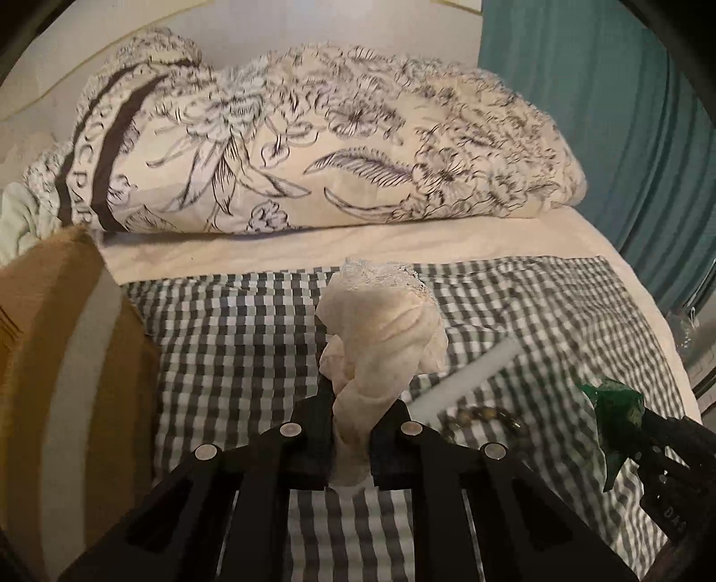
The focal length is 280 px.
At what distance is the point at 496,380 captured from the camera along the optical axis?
219mm

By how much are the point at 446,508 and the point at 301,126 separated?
358mm

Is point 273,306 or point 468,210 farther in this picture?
point 468,210

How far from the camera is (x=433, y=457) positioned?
66 millimetres

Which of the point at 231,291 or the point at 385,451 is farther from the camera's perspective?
the point at 231,291

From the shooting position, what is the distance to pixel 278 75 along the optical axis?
28.3 centimetres

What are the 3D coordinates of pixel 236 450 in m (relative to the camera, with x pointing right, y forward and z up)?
(-0.034, 0.072, -0.044)

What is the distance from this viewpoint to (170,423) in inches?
7.16

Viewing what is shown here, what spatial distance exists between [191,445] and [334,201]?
295mm

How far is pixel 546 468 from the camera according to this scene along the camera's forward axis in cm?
16.1

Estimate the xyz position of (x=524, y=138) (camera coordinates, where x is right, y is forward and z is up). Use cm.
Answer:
(33.3, 36.6, 31.9)

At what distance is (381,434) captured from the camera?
0.260 ft

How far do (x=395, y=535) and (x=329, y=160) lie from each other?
1.188 feet

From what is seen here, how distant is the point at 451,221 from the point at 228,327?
0.340 m

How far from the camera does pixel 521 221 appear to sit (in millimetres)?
400

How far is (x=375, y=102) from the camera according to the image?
308 millimetres

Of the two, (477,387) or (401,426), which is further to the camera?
(477,387)

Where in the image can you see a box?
(67, 358)
